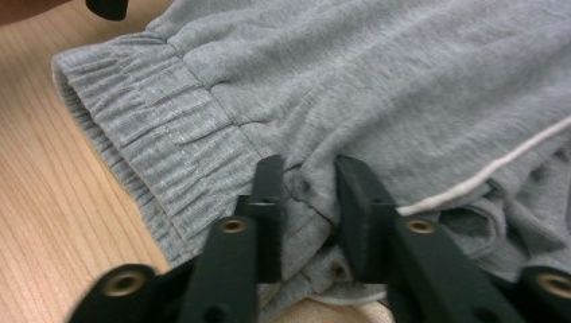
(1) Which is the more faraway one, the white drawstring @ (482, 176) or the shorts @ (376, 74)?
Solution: the shorts
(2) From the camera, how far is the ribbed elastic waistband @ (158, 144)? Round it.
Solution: 11 cm
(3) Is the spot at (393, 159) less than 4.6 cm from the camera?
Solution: no
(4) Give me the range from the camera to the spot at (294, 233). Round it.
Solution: 9 cm
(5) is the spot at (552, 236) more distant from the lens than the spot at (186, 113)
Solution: no
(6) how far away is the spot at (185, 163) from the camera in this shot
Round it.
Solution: 11 cm
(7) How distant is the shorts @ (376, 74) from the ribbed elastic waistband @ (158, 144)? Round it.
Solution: 9 cm
